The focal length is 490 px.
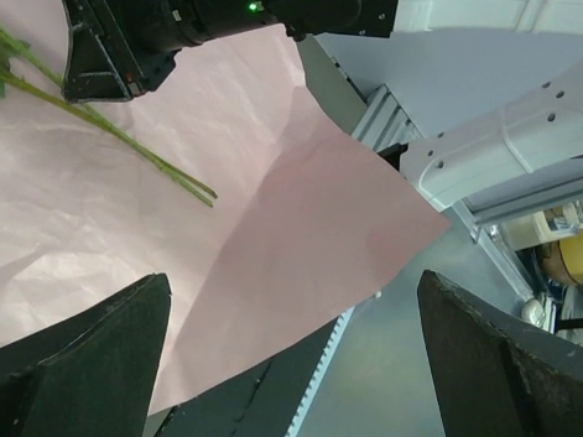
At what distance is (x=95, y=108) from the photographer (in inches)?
17.61

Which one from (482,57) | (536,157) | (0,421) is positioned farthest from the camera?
(482,57)

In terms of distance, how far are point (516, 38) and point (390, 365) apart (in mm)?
478

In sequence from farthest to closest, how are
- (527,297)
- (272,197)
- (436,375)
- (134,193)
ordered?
(527,297) → (272,197) → (134,193) → (436,375)

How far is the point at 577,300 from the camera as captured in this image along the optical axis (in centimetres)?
203.8

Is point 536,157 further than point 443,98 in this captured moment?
No

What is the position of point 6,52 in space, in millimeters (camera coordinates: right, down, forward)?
(-236, -137, 396)

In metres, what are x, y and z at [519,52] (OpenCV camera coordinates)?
(0.321, -0.233, 0.680)

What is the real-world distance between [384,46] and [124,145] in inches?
18.55

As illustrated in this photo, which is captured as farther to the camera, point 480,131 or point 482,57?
point 482,57

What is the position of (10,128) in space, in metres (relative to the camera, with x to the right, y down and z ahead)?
(-0.231, -0.074, 0.394)

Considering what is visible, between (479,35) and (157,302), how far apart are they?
69.3 centimetres

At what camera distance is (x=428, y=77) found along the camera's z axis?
0.765 m

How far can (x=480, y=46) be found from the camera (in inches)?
27.45

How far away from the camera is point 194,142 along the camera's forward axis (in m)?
0.513

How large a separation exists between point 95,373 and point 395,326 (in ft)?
1.922

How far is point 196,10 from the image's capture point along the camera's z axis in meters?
0.315

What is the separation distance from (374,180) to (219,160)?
0.554ft

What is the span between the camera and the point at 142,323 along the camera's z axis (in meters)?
0.123

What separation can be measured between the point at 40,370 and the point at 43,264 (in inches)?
13.34

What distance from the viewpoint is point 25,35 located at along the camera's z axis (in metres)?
0.424

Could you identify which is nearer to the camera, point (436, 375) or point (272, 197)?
point (436, 375)

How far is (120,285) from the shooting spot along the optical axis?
415 mm
